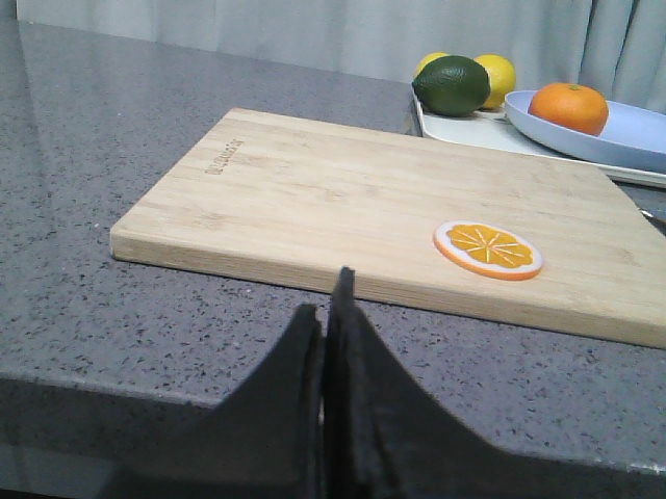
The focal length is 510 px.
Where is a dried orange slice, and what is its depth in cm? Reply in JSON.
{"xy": [488, 248], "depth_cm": 27.8}
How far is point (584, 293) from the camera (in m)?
0.260
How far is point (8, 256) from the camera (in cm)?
24.6
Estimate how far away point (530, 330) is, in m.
0.253
